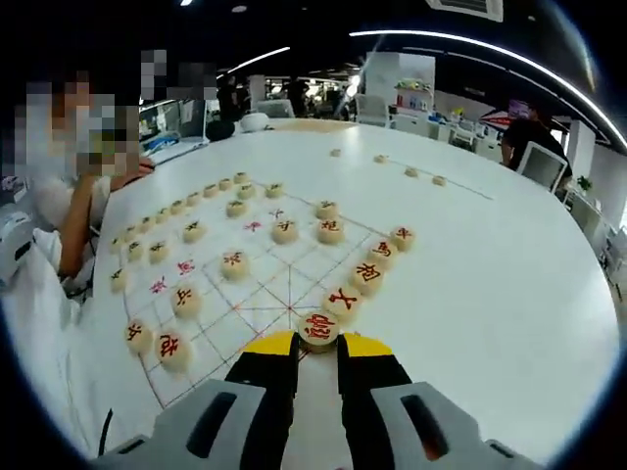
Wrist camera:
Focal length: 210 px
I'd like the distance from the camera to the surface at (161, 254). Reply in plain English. The camera is 179 mm from the surface at (161, 254).
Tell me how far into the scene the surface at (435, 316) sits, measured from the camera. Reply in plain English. Looks like 134 mm.
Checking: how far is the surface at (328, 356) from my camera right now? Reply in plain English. Around 116 mm.
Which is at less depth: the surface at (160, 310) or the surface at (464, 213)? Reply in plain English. Closer: the surface at (160, 310)
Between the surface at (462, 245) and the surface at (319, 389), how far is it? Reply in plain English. About 212 mm.
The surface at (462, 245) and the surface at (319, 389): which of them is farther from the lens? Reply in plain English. The surface at (462, 245) lies farther out.
